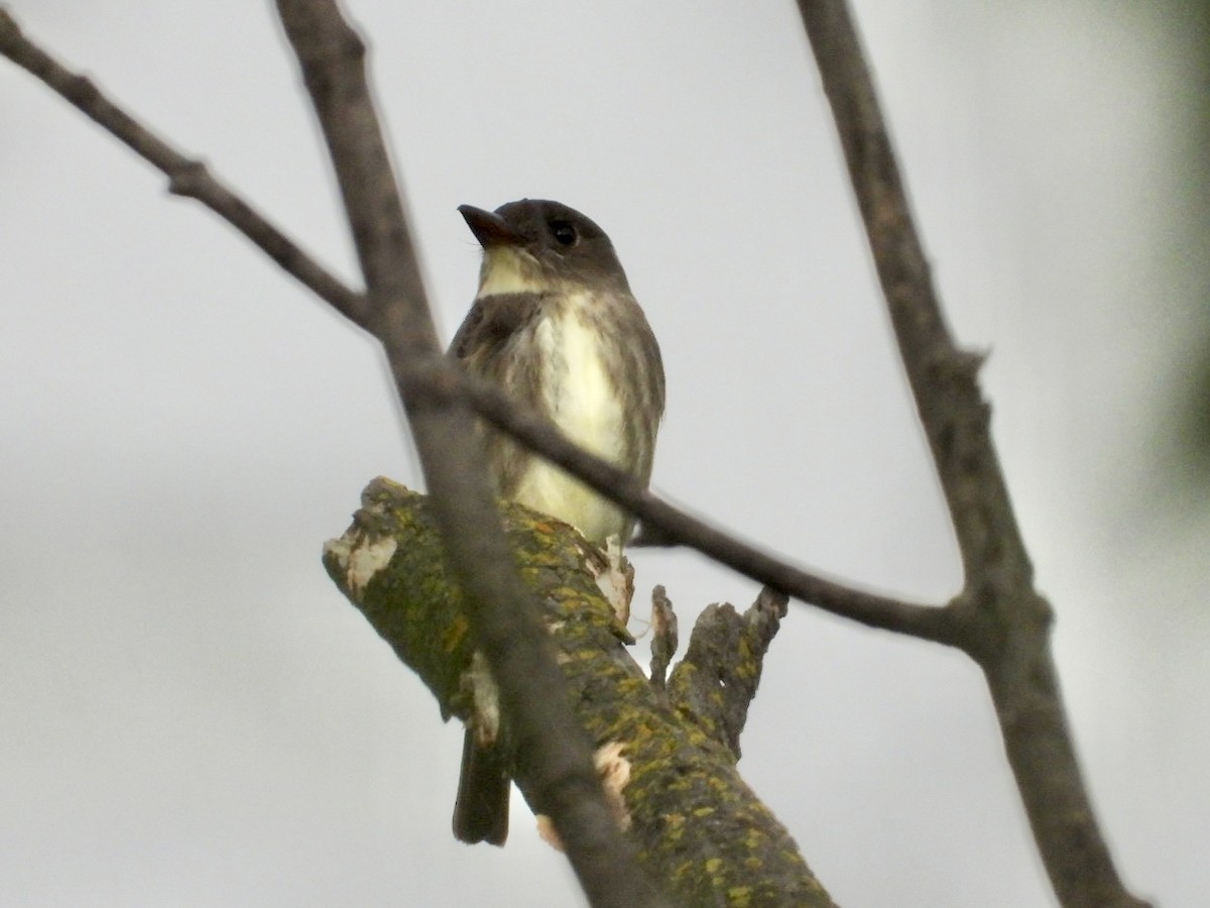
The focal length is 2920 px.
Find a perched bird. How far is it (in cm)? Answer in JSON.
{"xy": [571, 382], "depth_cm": 73.9}
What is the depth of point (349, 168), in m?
0.367
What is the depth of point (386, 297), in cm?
36.7
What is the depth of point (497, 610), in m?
0.359
